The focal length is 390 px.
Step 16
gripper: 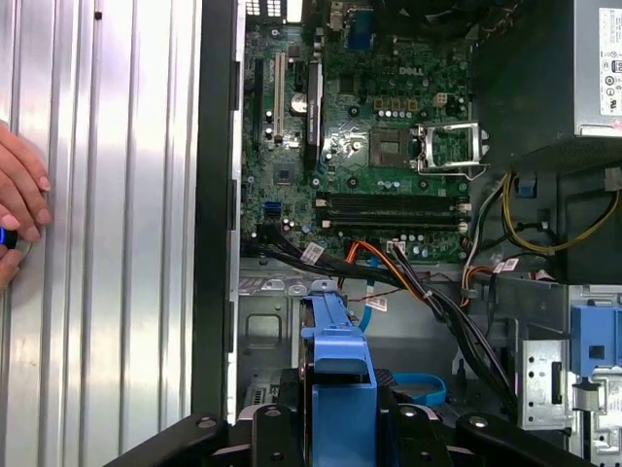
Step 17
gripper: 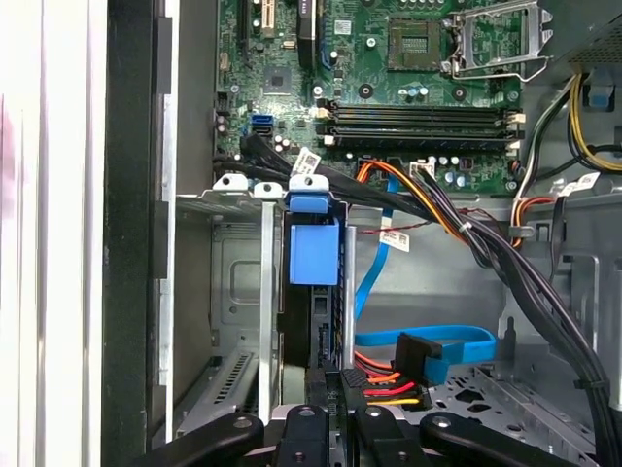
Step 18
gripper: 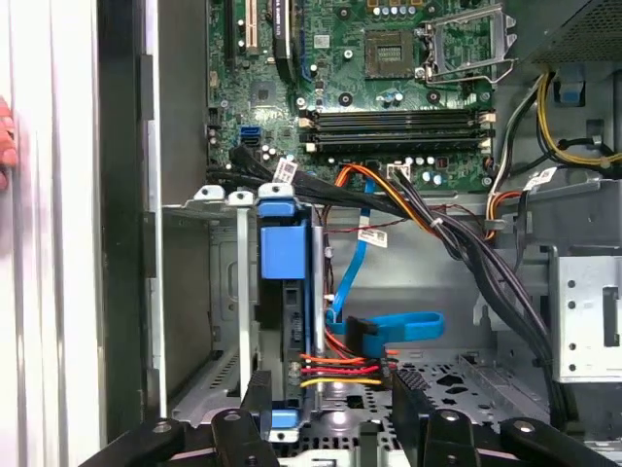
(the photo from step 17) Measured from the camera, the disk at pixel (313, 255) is 169 millimeters away.
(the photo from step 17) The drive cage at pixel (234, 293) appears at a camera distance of 321 millimeters.
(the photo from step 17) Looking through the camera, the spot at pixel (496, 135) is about 294 millimeters away.
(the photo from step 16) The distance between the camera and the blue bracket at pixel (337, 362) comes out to 128 millimeters.
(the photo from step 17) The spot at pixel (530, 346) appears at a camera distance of 293 millimeters.
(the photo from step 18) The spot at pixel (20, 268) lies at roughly 367 millimeters from the camera.
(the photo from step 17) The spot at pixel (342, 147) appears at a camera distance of 304 millimeters.
